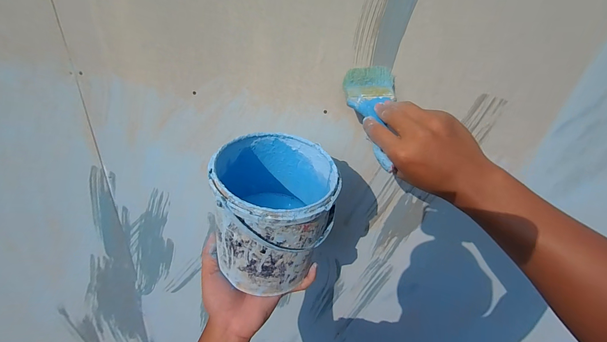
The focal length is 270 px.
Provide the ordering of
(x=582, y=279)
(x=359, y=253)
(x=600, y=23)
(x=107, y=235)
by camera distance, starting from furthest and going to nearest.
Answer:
1. (x=107, y=235)
2. (x=359, y=253)
3. (x=600, y=23)
4. (x=582, y=279)

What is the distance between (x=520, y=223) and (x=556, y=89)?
275 mm

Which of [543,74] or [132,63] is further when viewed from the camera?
[132,63]

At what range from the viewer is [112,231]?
669 mm

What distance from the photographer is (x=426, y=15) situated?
1.211 feet

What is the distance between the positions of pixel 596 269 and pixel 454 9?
1.077ft

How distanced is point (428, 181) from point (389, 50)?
0.721 ft

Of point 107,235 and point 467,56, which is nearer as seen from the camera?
point 467,56

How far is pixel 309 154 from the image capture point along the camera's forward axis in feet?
1.264

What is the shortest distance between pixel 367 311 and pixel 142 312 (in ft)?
2.255

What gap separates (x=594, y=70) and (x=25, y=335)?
73.22 inches

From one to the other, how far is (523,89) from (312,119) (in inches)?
12.48

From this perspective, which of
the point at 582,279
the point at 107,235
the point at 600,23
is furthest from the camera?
the point at 107,235

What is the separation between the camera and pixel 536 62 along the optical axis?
38.0 cm

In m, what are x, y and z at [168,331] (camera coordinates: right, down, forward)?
(-0.459, 0.544, 0.922)

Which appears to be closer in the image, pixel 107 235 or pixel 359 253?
pixel 359 253

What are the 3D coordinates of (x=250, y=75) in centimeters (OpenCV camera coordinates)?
(-8.6, -15.6, 44.2)

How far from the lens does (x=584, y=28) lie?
35.3 cm

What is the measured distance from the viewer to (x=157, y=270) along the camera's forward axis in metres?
0.724

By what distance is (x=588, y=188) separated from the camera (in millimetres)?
474

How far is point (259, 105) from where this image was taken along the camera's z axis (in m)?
0.466

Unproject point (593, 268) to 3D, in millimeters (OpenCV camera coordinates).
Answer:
(240, 80, 224)

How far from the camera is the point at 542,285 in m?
0.248
